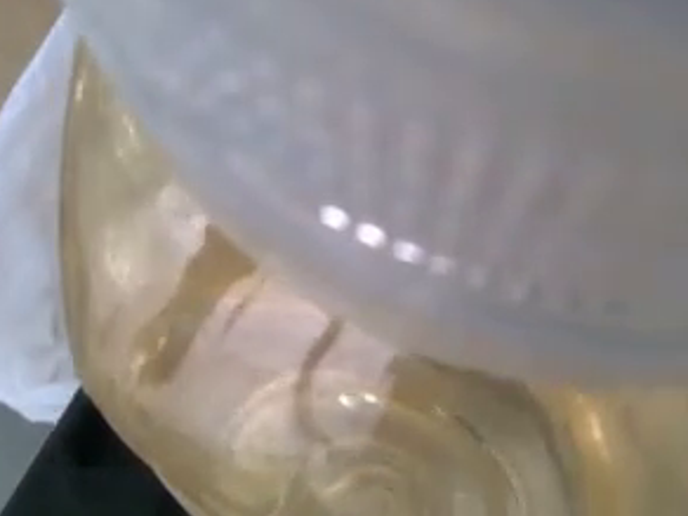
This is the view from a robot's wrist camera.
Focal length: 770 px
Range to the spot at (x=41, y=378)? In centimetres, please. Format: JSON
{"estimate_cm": 41.3}
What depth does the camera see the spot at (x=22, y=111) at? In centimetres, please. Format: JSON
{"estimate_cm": 41.4}
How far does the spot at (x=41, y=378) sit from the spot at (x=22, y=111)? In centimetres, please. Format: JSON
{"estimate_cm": 14.3}
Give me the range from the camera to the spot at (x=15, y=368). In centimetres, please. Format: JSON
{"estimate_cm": 41.1}
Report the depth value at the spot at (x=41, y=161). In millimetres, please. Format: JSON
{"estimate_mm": 431}
